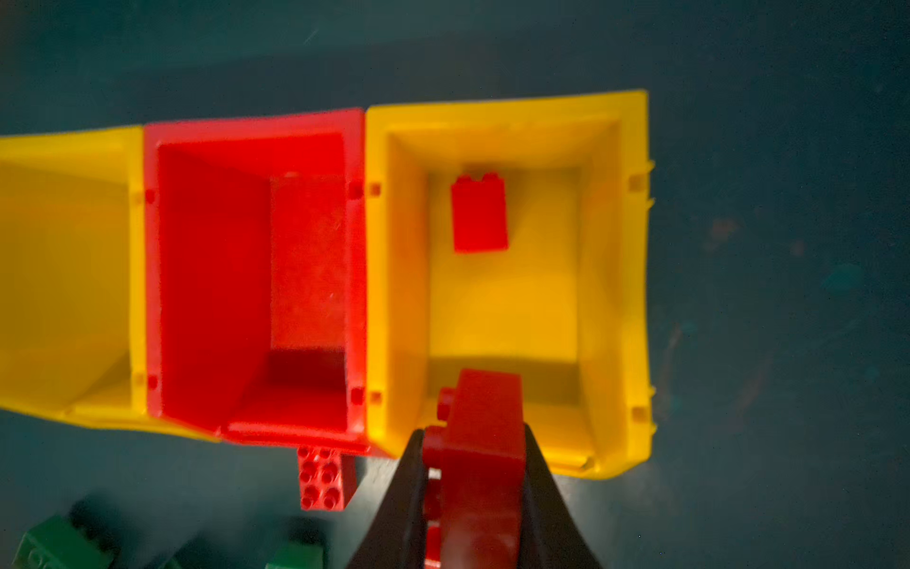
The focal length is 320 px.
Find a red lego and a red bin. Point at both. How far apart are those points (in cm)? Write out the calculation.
Red lego: pixel (478, 198), depth ~ 18.2 cm
Red bin: pixel (257, 261), depth ~ 22.1 cm
Offset in the image plane ~ 15.3 cm
Depth offset = 22.1 - 18.2 = 3.9 cm
Distance = sqrt(offset in the image plane**2 + depth offset**2) = sqrt(15.3**2 + 3.9**2) = 15.8 cm
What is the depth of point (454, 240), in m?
0.183
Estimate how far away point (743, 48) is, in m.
0.190
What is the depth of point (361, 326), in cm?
14.6
